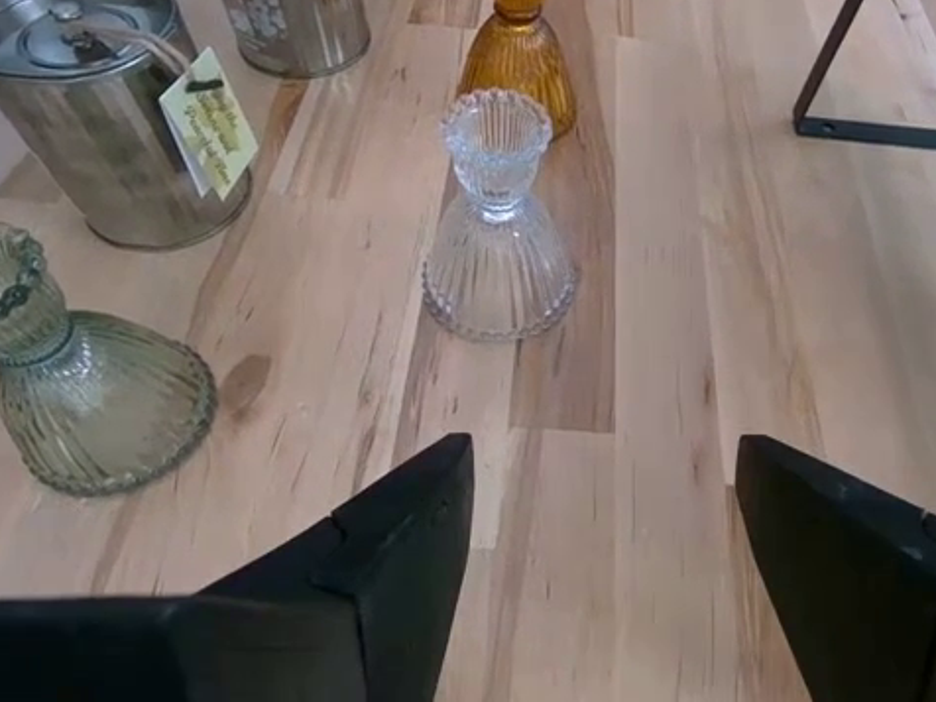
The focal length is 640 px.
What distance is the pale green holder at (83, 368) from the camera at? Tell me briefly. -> Estimated at 21.0 cm.
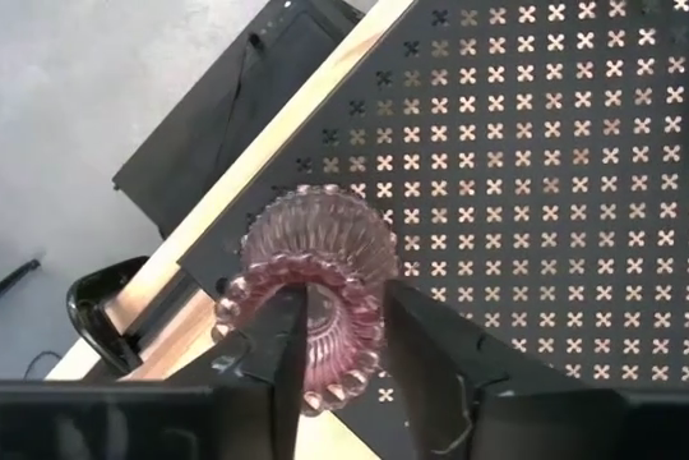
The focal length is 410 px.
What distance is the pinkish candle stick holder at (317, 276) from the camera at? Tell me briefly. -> Estimated at 11.1 cm.
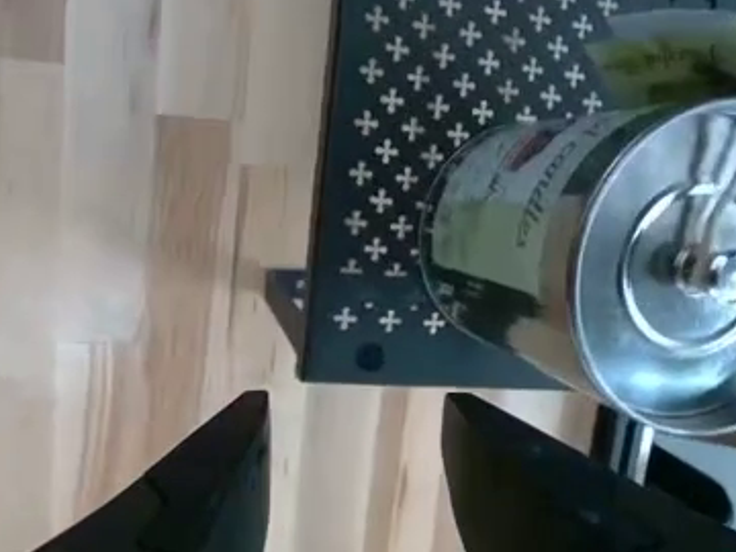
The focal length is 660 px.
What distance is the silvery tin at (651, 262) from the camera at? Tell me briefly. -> Estimated at 14.3 cm.
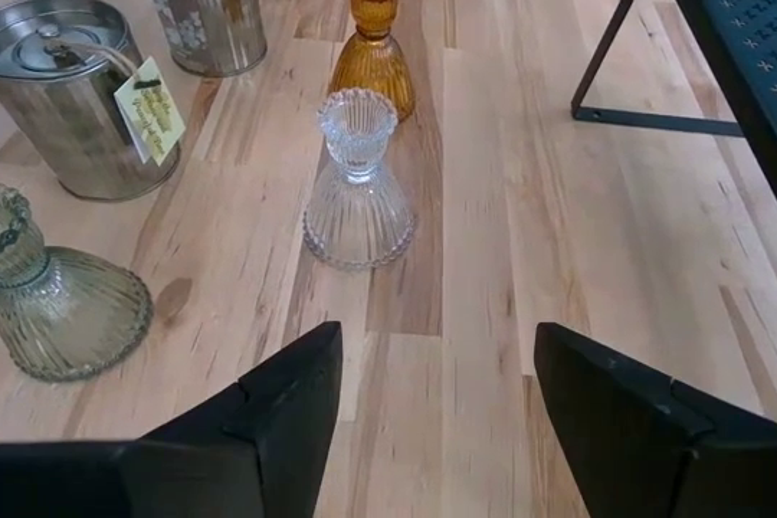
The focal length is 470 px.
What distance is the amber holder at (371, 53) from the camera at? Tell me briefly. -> Estimated at 33.1 cm.
